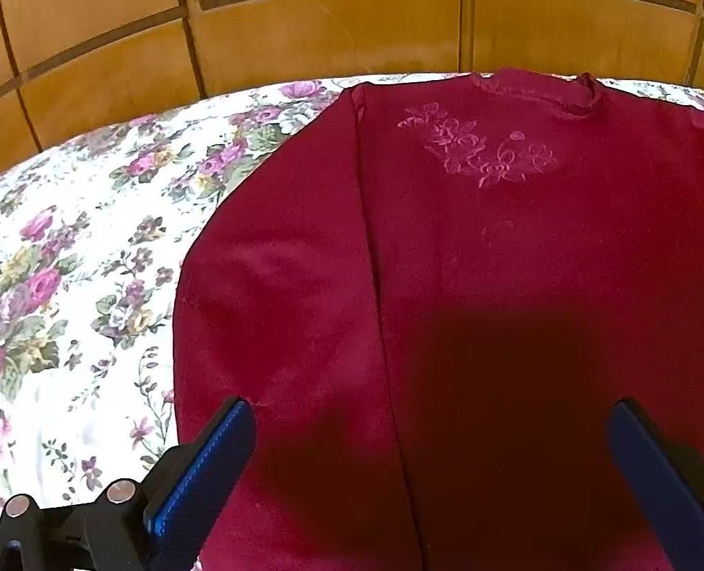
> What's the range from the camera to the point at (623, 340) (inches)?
The point at (623, 340) sits about 7.4 inches away.
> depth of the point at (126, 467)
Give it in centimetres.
Depth: 18.9 centimetres.
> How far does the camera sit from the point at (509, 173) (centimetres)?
30.2 centimetres, roughly.
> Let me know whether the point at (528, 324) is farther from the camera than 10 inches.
No.
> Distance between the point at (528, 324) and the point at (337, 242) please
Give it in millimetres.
roughly 117 millimetres
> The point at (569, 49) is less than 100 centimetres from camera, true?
Yes.
